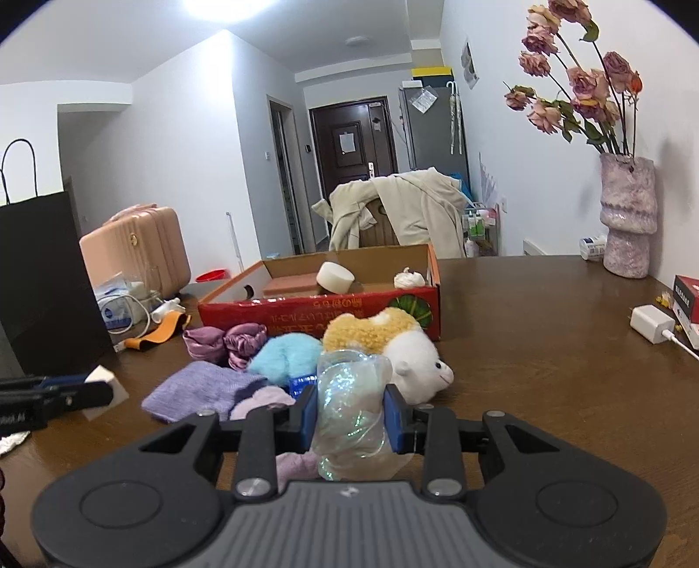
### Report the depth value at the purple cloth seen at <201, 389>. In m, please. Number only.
0.29

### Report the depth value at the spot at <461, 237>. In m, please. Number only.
1.13

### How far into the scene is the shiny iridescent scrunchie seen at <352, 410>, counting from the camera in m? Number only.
0.13

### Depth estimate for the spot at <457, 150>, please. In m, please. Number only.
2.66

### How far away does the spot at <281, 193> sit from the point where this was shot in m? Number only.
3.48

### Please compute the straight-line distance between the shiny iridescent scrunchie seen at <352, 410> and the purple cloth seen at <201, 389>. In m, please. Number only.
0.22

